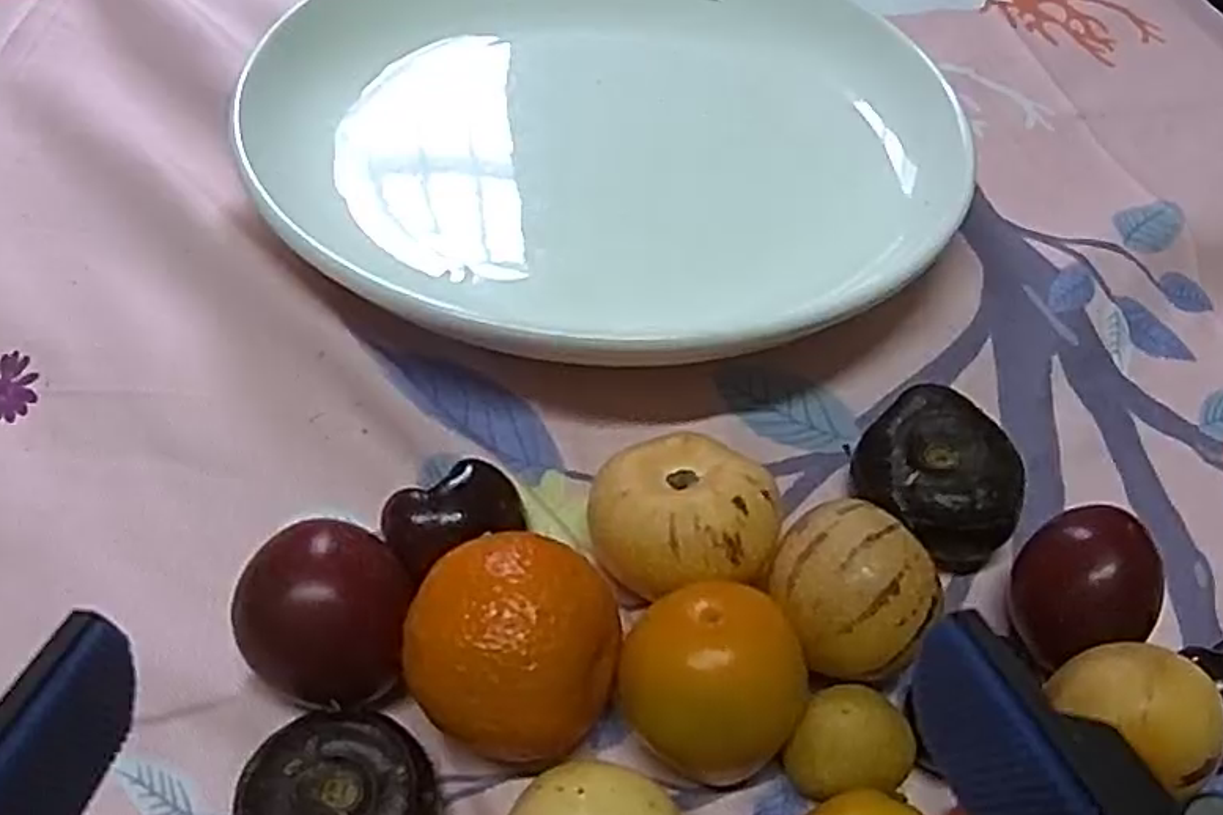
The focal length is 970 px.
Q: ok so the orange at [515, 623] and the white plate, which one is further away from the camera in this shot
A: The white plate.
Q: I'm wondering whether the orange at [515, 623] is less wide than 1.2 inches.
A: No.
